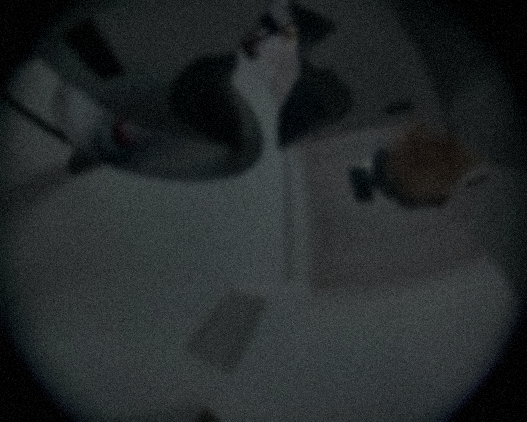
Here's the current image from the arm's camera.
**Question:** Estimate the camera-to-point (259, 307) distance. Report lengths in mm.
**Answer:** 262 mm

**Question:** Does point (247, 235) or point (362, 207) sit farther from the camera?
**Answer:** point (362, 207)

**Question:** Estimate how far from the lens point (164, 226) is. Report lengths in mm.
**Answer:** 239 mm

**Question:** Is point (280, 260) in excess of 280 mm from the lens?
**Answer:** yes

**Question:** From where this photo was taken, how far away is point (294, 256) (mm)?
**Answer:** 730 mm

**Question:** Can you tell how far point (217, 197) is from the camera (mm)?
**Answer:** 388 mm

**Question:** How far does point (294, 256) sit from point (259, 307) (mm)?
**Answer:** 520 mm

